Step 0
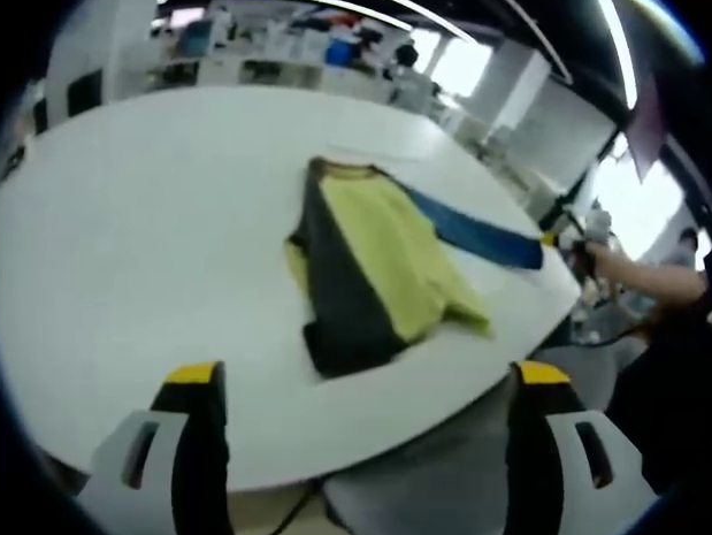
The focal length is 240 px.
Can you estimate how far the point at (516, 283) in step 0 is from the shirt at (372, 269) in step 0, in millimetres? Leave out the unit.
352
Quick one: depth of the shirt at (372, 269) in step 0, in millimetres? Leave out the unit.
336
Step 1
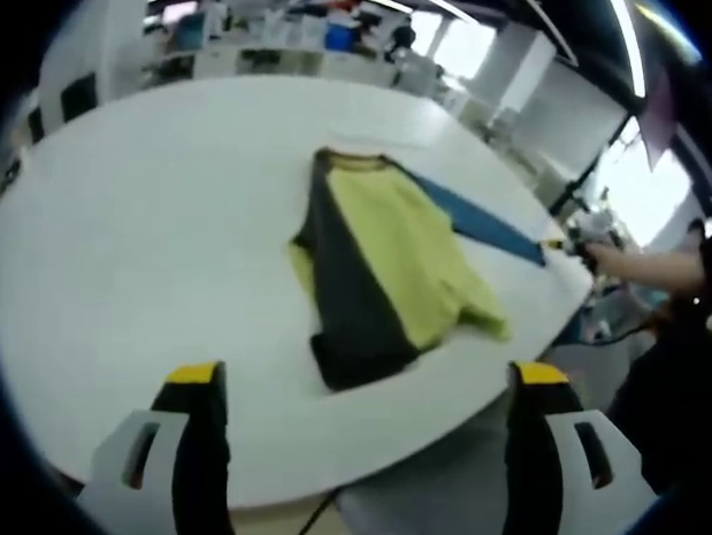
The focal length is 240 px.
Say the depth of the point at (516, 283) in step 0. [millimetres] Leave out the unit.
454
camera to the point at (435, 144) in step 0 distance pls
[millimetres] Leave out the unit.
861
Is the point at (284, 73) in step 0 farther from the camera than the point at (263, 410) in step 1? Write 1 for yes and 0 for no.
1
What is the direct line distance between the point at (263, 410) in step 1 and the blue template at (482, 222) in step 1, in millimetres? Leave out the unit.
509
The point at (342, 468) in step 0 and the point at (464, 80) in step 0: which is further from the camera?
point at (464, 80) in step 0
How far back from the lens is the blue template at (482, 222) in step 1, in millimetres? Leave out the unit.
469
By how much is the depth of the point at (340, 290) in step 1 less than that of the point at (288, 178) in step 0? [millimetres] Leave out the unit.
149
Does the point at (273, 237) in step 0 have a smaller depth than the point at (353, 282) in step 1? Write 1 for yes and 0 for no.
0
